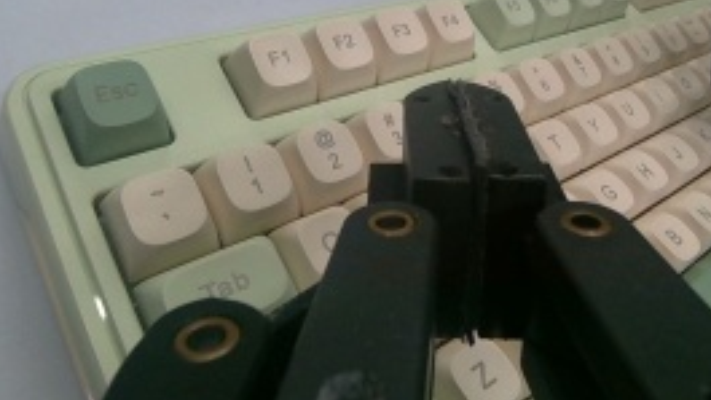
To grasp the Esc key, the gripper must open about 2.0 centimetres.
